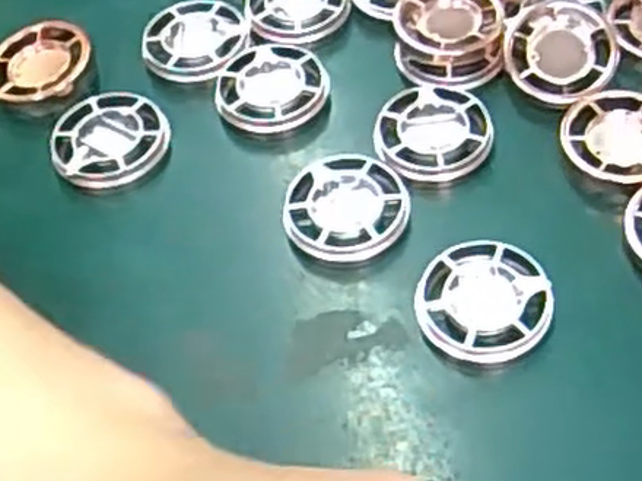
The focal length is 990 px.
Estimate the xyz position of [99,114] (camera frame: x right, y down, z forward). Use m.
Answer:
(-0.077, -0.045, 0.353)

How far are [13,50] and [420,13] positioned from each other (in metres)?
0.153

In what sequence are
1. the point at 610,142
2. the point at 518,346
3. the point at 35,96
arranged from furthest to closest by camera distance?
the point at 35,96 > the point at 610,142 > the point at 518,346

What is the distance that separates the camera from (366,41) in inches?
14.64

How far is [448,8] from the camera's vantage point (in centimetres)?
35.6

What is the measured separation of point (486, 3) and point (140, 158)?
135 mm

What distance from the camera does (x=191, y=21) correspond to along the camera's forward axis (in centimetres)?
37.8

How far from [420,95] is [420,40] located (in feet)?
0.074

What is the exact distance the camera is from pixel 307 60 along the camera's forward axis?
359 mm

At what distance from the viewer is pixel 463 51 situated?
0.346m

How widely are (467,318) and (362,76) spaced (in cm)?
11.7

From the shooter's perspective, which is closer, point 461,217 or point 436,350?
point 436,350

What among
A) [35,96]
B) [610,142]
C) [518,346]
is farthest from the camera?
[35,96]

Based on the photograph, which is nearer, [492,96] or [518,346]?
[518,346]

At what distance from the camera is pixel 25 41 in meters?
0.377

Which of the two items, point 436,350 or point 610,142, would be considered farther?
point 610,142

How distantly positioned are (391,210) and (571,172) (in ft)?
0.200

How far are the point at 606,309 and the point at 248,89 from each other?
0.485 feet

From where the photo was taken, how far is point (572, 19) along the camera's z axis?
0.345 meters

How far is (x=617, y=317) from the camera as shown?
0.950 ft

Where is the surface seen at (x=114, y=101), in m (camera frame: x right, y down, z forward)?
(-0.073, -0.049, 0.355)

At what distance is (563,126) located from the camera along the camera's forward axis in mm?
323

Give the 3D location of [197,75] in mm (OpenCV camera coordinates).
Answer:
(-45, -61, 363)
